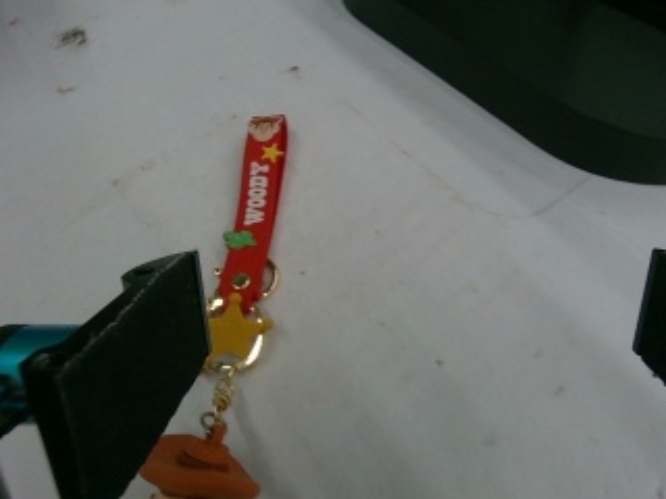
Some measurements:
Work out which of the spot at pixel (652,48) and the strap seen at (257,198) is closer to the camera.
1) the spot at pixel (652,48)
2) the strap seen at (257,198)
=> 2
Work out which of the spot at pixel (652,163) and the spot at pixel (146,271) is closer to the camera.
1) the spot at pixel (146,271)
2) the spot at pixel (652,163)
=> 1
Is the separation between the spot at pixel (425,369) and the camera under 38 cm?
1) Yes
2) No
=> 1
What's the camera's distance to the spot at pixel (567,344)?
1) 8 cm
2) 34 cm
3) 17 cm
4) 71 cm
=> 3
The spot at pixel (350,290) is how far from the camera?
1) 43 cm
2) 29 cm
3) 19 cm
4) 13 cm
=> 3
distance the spot at pixel (306,287) and the strap seen at (257,198)
1) 8 cm
2) 5 cm
=> 2
